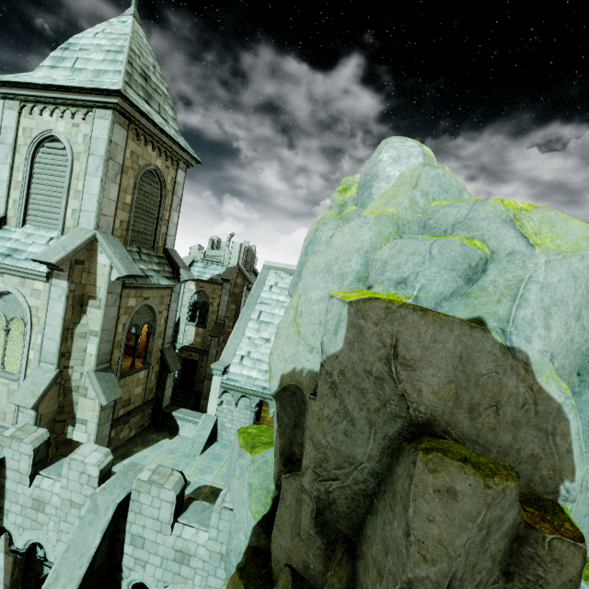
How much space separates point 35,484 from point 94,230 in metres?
8.39

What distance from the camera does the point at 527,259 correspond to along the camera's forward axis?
4109 millimetres

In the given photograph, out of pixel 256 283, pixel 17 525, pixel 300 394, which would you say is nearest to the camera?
pixel 300 394

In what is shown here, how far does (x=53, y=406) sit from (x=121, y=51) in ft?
45.0

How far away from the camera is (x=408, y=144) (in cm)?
892

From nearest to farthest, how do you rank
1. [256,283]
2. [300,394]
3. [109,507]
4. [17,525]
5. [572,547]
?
[572,547] < [300,394] < [109,507] < [17,525] < [256,283]

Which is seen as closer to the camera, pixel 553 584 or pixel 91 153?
pixel 553 584

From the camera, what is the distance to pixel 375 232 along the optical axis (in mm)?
5805

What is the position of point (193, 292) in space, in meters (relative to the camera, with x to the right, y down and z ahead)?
(-8.61, -0.20, 25.16)

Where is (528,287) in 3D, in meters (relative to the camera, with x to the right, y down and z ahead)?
(3.18, -0.09, 4.00)

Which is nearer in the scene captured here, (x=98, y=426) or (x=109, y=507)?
(x=109, y=507)

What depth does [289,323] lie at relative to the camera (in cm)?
704

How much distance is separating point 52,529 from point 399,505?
1103cm

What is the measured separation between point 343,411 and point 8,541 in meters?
13.8

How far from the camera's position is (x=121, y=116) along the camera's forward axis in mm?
10930

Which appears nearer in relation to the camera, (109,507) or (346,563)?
(346,563)

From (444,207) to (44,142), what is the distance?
1431cm

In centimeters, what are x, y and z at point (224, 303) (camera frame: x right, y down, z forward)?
(-591, 73, 2472)

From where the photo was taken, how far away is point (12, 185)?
11.5m

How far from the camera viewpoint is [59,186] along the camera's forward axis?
1115 cm

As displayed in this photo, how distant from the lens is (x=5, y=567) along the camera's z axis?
10195 millimetres

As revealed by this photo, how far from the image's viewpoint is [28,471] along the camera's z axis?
8.98m

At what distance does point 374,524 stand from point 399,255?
398 cm
